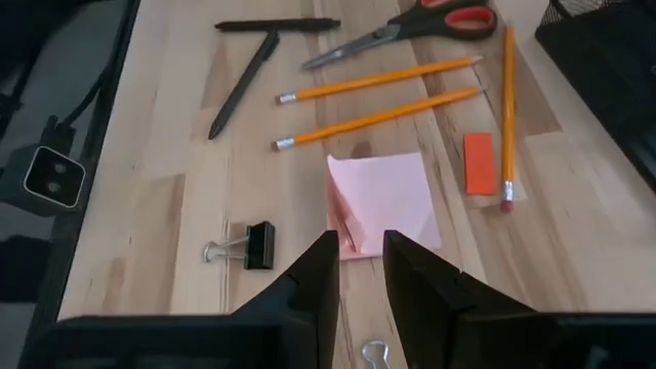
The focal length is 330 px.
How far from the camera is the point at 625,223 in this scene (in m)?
0.212

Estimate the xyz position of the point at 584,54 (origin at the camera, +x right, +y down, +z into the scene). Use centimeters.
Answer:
(18.5, -9.6, 24.3)

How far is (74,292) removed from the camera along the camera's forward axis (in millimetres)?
258

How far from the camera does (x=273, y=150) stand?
0.287 metres

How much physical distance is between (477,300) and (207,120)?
307mm

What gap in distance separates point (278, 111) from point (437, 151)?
146 mm

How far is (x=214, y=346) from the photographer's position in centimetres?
3.5

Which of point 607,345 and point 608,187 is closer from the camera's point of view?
point 607,345

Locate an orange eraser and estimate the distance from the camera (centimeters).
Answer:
(479, 162), 24.5 centimeters

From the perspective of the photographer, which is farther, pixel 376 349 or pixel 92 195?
pixel 92 195

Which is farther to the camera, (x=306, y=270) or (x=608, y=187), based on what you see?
(x=608, y=187)

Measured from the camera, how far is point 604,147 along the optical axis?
237mm

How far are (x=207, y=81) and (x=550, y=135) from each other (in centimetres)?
31.6

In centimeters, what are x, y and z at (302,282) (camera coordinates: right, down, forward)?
(-0.6, 2.0, 6.9)

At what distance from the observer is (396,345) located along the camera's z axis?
0.204 metres

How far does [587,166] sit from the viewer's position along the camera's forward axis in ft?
0.764

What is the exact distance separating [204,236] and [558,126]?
0.285 metres

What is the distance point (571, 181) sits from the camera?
23.0 centimetres

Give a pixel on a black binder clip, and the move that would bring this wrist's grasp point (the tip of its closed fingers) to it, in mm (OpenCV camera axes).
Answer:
(256,246), offset (-66, 26, 132)
